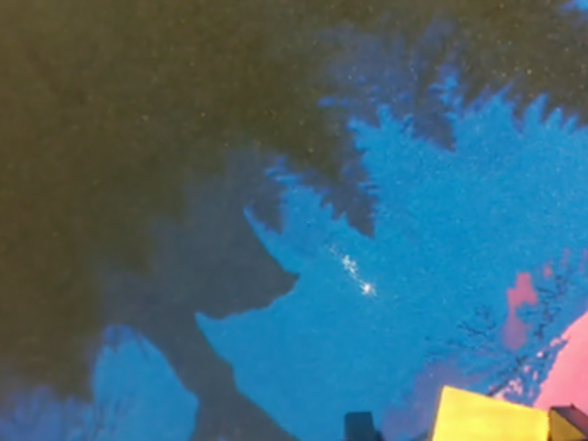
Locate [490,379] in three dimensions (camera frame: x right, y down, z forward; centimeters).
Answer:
(6.2, 5.0, 23.6)

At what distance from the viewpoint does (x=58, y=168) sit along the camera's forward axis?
271 millimetres

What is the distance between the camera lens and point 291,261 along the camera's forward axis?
25.3 cm

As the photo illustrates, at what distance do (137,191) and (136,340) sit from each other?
51 mm

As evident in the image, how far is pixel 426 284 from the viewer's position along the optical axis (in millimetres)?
245

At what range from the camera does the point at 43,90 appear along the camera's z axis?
0.28m

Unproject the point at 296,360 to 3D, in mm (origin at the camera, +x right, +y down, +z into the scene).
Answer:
(1, 45, 245)

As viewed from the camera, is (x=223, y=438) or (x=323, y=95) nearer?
(x=223, y=438)

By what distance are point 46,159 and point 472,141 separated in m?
0.15

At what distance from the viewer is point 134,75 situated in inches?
10.84

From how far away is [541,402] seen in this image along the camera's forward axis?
0.760 ft

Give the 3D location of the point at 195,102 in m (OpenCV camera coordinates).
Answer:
(-0.034, -0.041, 0.270)

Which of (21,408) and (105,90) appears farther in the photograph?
(105,90)

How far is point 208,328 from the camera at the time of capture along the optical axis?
0.25 metres

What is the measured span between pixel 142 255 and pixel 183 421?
0.06 metres

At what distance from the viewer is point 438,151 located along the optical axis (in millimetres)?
255

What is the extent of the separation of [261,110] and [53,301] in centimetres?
9.5

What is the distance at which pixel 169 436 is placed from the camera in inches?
9.64

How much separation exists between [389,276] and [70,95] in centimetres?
13.0

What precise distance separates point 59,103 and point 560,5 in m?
0.18
